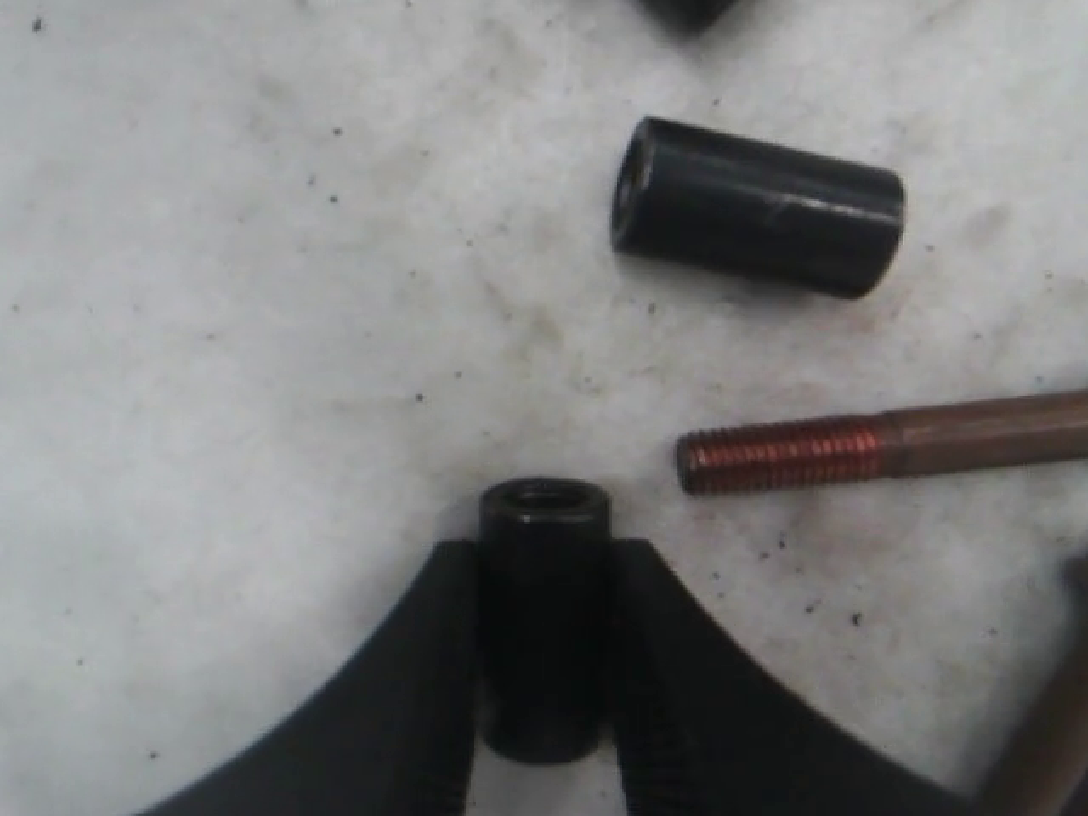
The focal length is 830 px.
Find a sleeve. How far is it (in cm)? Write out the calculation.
Location: (539, 578)
Endpoints: (545, 478), (545, 764)
Apparent size = 764 - 478 = 286 px
Actual size: about 3.7 cm
Distance from the camera = focal length * actual size / apparent size = 830 * 3.7 / 286 = 10.7 cm
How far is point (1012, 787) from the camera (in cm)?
12.4
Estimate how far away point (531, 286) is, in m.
0.116
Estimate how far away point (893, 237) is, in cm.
10.4
